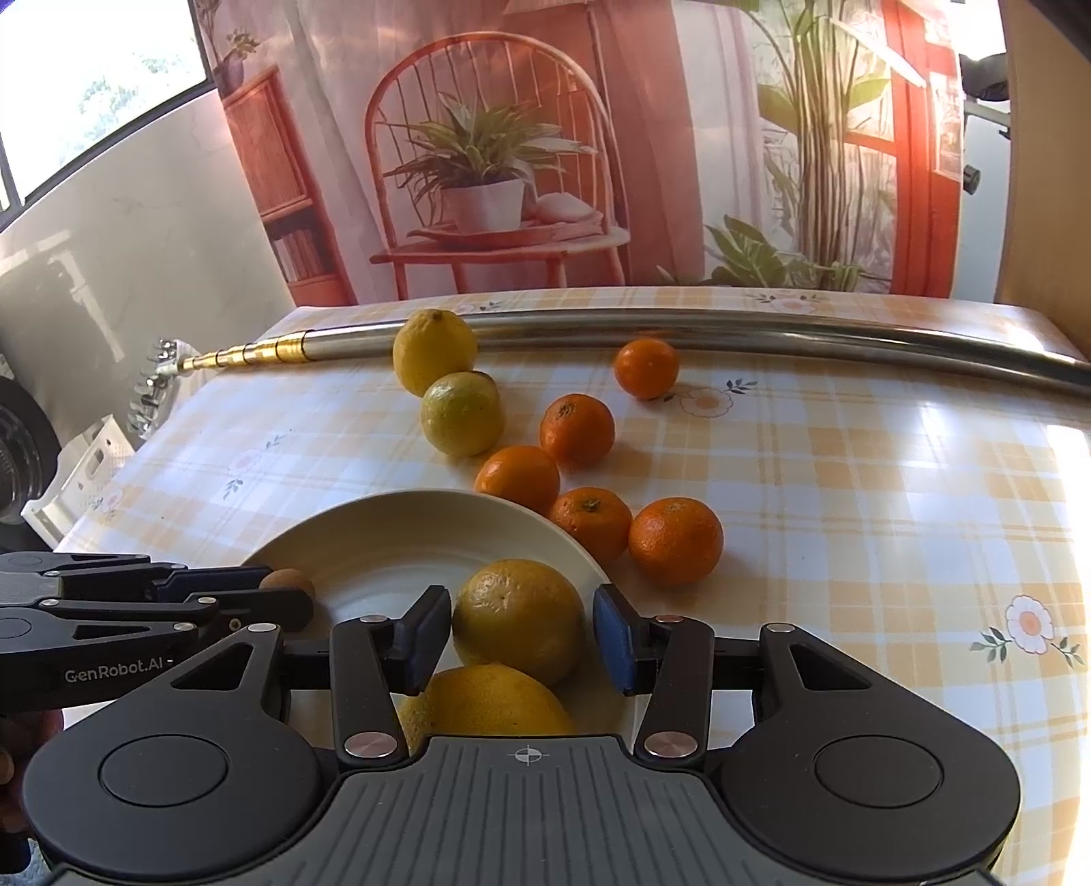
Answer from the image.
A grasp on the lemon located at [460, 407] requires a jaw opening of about 5 centimetres.
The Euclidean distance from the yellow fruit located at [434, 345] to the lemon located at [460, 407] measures 6 centimetres.
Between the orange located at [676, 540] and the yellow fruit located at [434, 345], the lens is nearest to the orange.
